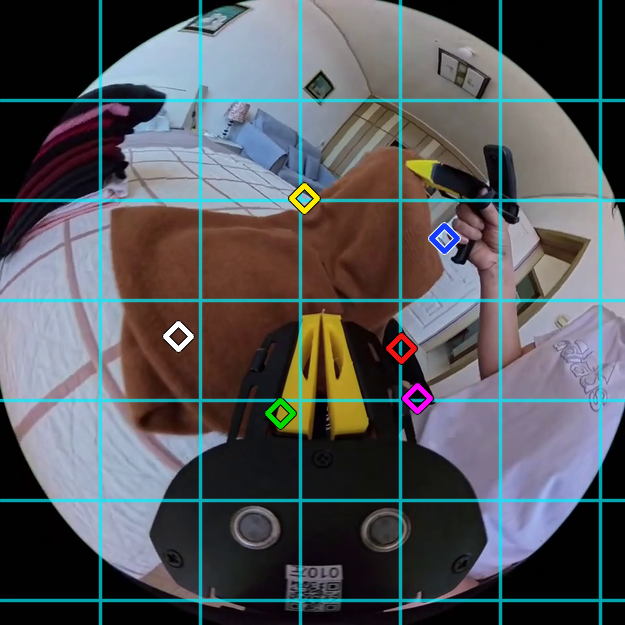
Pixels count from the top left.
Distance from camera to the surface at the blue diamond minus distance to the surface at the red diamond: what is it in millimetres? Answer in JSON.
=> {"result_mm": 1083}
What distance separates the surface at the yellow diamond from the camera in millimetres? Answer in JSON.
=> {"result_mm": 767}
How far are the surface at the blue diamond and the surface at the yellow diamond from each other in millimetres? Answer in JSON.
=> {"result_mm": 1687}
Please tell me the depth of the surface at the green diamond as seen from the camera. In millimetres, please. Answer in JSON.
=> {"result_mm": 66}
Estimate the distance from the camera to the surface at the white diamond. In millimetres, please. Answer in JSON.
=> {"result_mm": 122}
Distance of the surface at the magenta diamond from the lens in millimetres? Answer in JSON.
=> {"result_mm": 401}
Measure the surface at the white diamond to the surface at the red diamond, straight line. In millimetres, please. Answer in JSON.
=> {"result_mm": 509}
